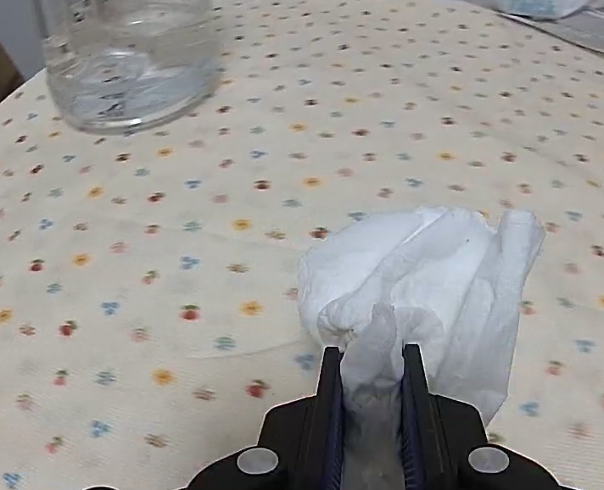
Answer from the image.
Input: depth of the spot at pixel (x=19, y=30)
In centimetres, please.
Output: approximately 124.3 cm
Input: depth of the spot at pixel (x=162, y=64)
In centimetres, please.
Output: approximately 29.8 cm
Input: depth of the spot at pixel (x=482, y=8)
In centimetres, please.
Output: approximately 44.8 cm
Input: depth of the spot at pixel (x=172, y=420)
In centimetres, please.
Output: approximately 18.2 cm
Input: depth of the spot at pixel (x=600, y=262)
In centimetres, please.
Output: approximately 23.1 cm
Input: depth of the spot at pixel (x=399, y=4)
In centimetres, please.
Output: approximately 45.4 cm
